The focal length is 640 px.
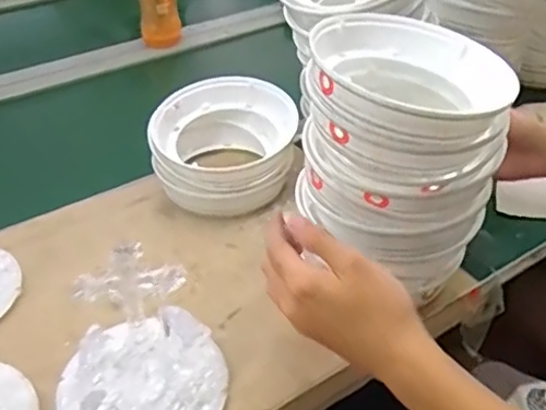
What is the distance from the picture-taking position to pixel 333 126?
0.478 meters

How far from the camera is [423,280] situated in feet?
1.833

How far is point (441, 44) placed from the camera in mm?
539

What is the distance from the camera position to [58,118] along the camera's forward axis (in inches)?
38.29

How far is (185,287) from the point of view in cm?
60.2

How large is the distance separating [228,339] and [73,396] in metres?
0.137

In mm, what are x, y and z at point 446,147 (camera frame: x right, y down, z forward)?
(125, -42, 467)

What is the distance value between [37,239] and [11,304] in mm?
96

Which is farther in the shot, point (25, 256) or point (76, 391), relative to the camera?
point (25, 256)

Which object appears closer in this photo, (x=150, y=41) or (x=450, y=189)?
(x=450, y=189)

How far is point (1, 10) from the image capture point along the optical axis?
123.2cm

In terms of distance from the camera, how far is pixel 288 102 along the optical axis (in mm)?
700

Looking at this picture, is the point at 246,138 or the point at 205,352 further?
the point at 246,138

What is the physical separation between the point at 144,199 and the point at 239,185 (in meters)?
0.121

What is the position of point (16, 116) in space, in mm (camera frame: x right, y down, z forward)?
(-384, -132, 942)

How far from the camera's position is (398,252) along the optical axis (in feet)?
1.759

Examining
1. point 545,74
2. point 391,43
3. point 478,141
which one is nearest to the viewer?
point 478,141

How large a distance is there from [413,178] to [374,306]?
0.114 m

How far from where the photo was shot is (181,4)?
1.412 m

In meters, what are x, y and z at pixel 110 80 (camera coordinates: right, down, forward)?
(-0.254, -0.195, 0.987)

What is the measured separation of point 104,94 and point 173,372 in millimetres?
589

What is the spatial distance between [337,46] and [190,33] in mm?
604

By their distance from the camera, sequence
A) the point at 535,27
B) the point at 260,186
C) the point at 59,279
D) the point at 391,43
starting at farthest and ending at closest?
the point at 535,27, the point at 260,186, the point at 59,279, the point at 391,43
